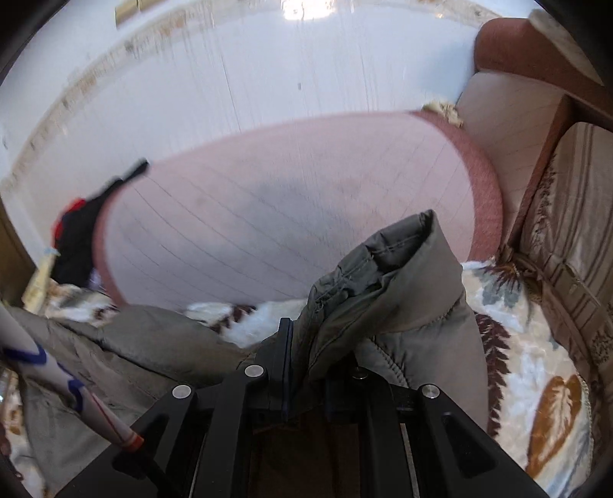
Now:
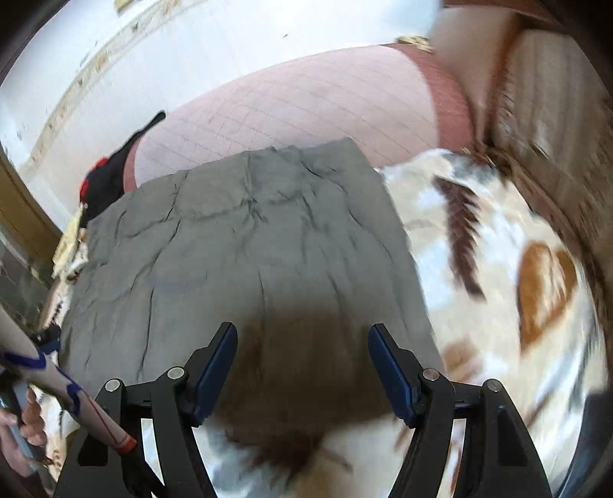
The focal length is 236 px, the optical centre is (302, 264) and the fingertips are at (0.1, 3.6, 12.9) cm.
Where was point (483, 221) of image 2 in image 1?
[511, 365]
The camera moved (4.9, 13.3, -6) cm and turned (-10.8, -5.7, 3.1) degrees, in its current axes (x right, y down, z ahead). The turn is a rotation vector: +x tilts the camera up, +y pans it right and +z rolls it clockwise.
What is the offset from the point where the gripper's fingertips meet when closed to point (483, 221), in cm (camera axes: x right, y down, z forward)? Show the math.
Same point in image 1: (511, 365)
Lens distortion: too large to triangulate
Depth ≈ 23.3 cm
Right of the camera ≈ 23.1 cm
Down from the camera ≈ -5.6 cm
From the fingertips = (right, down, depth) - fingertips = (23.1, -5.6, 23.3) - (0.1, 3.6, 12.9) = (23.0, -9.2, 10.4) cm
Would closing now pinch that exact spot? no
